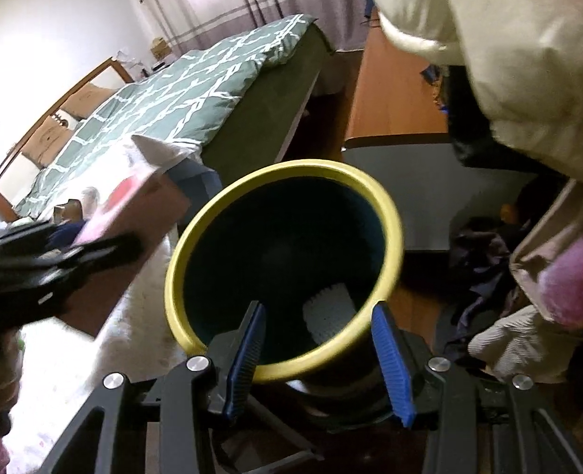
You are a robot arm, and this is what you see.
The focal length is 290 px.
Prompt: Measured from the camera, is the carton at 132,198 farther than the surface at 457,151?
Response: no

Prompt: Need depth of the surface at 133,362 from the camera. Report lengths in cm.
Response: I'd estimate 19.3 centimeters.

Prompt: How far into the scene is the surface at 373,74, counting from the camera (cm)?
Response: Depth: 66.5 centimeters.

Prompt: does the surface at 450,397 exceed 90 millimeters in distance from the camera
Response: no

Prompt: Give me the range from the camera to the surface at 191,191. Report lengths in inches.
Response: Around 22.4 inches.

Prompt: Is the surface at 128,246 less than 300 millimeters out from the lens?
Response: yes

